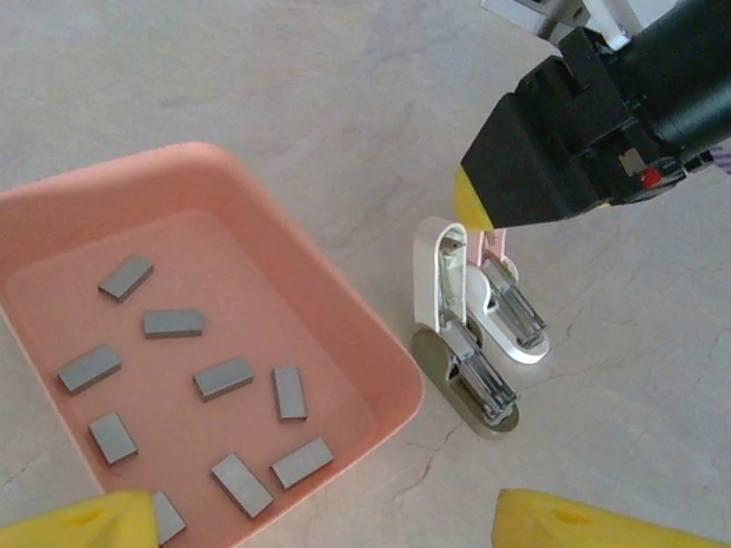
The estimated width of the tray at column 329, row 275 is 134mm.
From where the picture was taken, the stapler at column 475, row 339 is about 278mm away.
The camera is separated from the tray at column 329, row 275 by 255mm.
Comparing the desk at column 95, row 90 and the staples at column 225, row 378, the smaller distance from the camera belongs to the staples.
